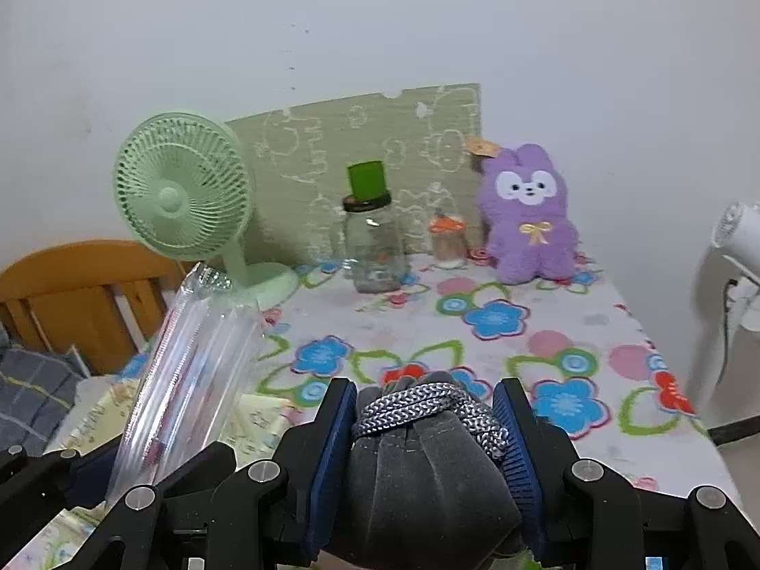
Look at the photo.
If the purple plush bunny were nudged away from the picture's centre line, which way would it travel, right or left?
right

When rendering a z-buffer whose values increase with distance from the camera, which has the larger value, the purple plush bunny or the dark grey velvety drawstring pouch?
the purple plush bunny

